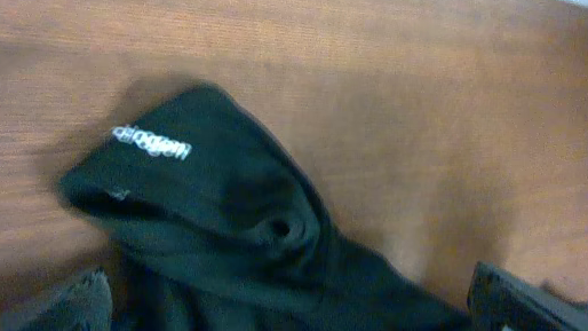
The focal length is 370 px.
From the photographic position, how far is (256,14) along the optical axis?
0.284 m

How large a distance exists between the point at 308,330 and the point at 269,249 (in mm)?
55

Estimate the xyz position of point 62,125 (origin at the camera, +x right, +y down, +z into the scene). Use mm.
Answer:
(-129, -22, 205)

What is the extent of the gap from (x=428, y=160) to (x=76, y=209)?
0.278 meters

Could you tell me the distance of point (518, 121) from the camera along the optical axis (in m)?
0.425

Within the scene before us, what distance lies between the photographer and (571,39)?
54.7cm

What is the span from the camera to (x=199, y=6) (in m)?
0.262

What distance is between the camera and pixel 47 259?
0.619ft

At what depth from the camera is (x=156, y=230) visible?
0.189m

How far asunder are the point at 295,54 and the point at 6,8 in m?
0.186

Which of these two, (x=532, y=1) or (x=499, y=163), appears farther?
(x=532, y=1)

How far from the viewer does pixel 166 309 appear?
0.189 m

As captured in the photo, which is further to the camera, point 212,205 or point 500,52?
point 500,52

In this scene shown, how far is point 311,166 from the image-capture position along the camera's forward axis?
277mm

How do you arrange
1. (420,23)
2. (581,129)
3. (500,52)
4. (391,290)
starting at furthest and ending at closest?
1. (581,129)
2. (500,52)
3. (420,23)
4. (391,290)

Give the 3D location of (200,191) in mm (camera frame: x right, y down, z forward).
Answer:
(-52, 15, 207)
